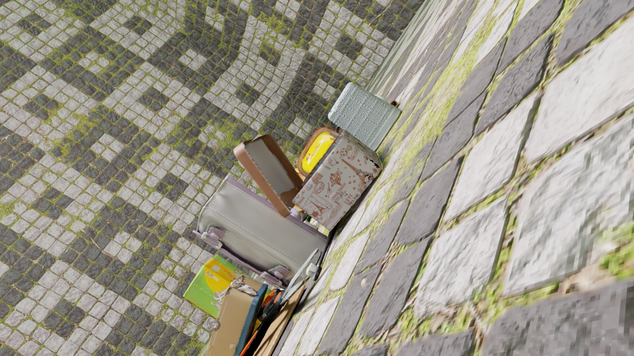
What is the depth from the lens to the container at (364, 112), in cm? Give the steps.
Edges: (337, 98), (388, 131)
Real span across the view: about 11.6 cm
Span in pixels = sqrt((388 - 337)^2 + (131 - 98)^2) = 61 px
Focal length: about 450 px
Depth = focal length * real span / span in pixels = 450 * 11.6 / 61 = 85.6 cm
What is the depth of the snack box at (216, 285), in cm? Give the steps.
Edges: (227, 261), (198, 307)
Real span across the view: about 11.1 cm
Span in pixels = sqrt((227 - 198)^2 + (307 - 261)^2) = 54 px
Depth = focal length * real span / span in pixels = 450 * 11.1 / 54 = 92.5 cm
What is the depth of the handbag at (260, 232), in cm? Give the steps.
Edges: (209, 199), (315, 263)
Real span across the view: about 20.8 cm
Span in pixels = sqrt((315 - 209)^2 + (263 - 199)^2) = 124 px
Depth = focal length * real span / span in pixels = 450 * 20.8 / 124 = 75.5 cm
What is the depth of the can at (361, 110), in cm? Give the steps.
Edges: (329, 113), (393, 113)
Real span across the view: about 14.4 cm
Span in pixels = 393 - 329 = 64 px
Depth = focal length * real span / span in pixels = 450 * 14.4 / 64 = 101.2 cm
